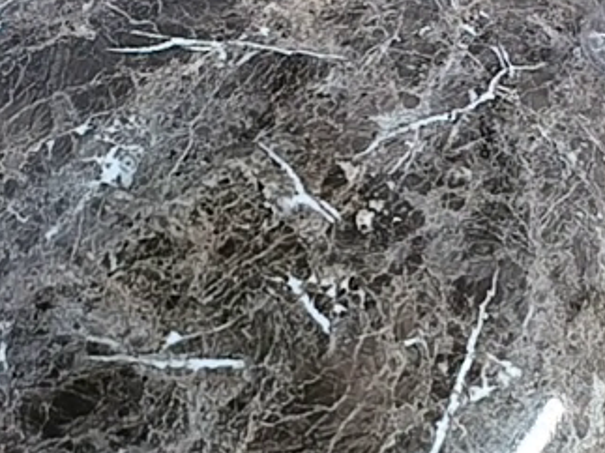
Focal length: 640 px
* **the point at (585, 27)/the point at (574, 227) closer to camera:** the point at (574, 227)
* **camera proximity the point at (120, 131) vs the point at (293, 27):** the point at (120, 131)
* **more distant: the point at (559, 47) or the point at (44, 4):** the point at (559, 47)
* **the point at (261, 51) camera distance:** 449 millimeters
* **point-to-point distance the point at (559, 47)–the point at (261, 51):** 288 millimeters
